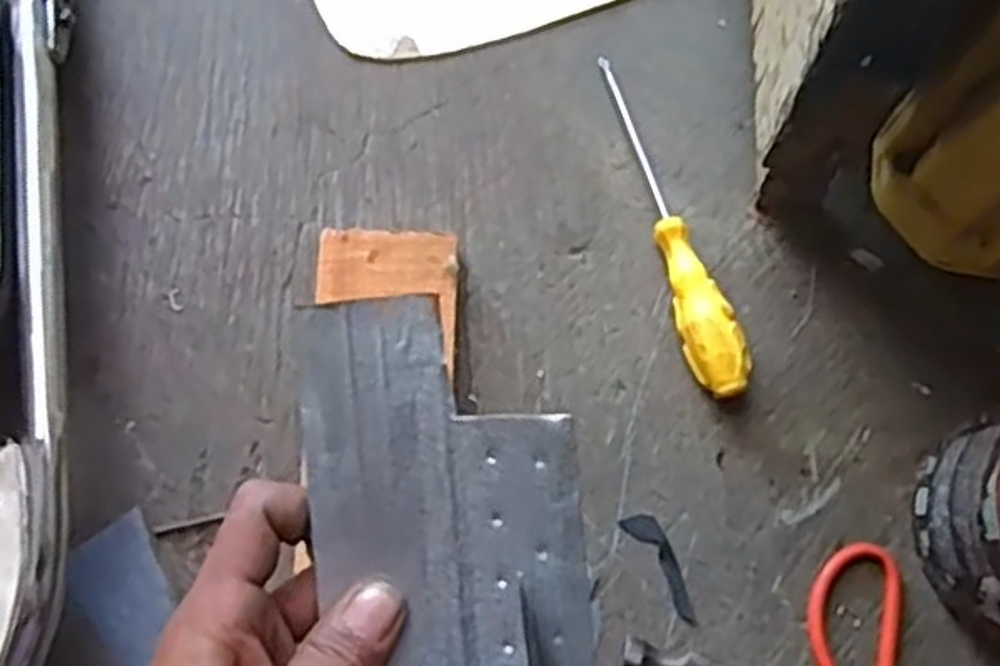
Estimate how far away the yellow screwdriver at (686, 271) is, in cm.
61.8
